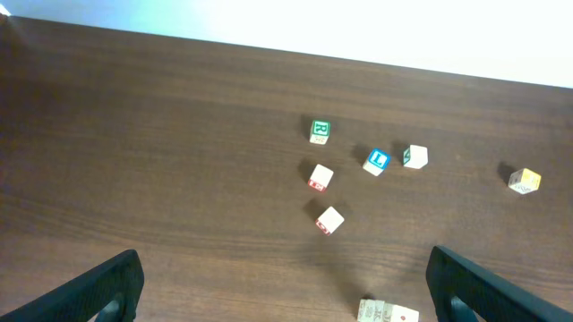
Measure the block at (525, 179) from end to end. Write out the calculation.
Actual size ≈ 4.4 cm
Endpoints: (519, 192), (530, 170)
Size in the image = √((530 - 519)² + (192 - 170)²) = 25 px
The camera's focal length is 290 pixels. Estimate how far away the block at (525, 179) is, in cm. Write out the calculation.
Distance from the camera = focal length · actual size / size in the image = 290 · 4.4 / 25 = 51.0 cm
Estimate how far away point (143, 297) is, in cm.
41.2
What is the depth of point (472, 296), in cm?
7.3
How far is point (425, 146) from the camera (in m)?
0.551
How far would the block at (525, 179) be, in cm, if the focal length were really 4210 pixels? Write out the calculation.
Distance from the camera = focal length · actual size / size in the image = 4210 · 4.4 / 25 = 741.0 cm
